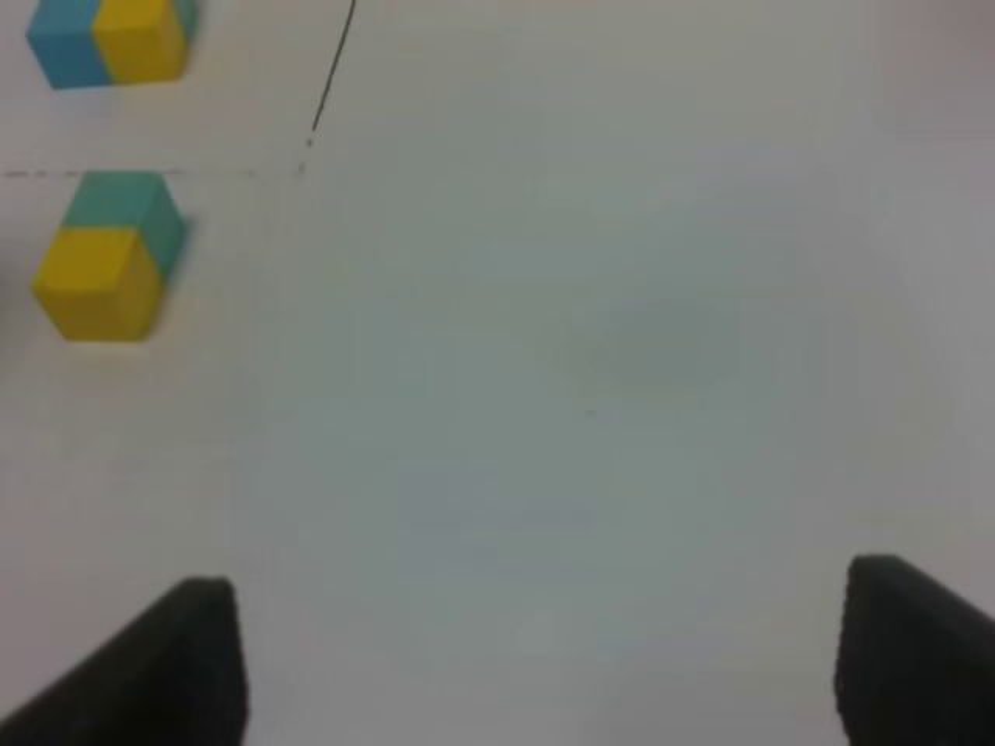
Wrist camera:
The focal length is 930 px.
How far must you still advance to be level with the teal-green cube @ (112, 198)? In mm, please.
360 millimeters
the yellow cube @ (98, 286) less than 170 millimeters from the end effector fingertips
No
